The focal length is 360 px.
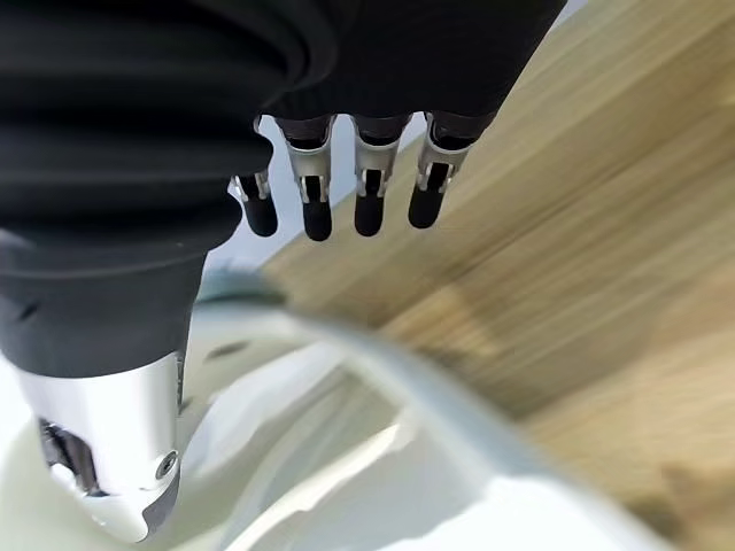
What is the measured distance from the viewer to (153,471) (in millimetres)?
86

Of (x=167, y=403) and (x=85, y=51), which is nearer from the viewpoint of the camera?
(x=85, y=51)

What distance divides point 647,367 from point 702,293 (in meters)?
0.059

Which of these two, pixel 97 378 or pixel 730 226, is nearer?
pixel 97 378

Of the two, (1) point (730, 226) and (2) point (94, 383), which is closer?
(2) point (94, 383)

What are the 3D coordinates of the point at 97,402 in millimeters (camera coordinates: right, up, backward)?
(-48, -21, -69)

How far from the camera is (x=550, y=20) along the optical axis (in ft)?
0.210

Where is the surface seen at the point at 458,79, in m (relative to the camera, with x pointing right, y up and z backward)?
(0.022, 0.043, -0.074)

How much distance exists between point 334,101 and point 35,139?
0.053 meters

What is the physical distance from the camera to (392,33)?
0.199ft

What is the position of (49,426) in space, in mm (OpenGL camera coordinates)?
(-58, -26, -70)

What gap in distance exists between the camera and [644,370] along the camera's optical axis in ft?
0.810

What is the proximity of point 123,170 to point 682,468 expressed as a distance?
337 mm

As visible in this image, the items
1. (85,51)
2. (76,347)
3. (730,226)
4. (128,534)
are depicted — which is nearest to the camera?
(85,51)

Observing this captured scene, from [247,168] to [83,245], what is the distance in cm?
2.8

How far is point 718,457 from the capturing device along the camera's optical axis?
22.8 cm

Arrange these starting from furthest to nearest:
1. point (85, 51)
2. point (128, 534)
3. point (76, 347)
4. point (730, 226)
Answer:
1. point (730, 226)
2. point (128, 534)
3. point (76, 347)
4. point (85, 51)

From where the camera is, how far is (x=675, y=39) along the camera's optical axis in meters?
0.243

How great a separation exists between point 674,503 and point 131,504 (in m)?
0.318

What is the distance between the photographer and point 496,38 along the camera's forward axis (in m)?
0.064

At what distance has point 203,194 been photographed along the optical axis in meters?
0.061

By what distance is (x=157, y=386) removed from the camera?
7.5 cm
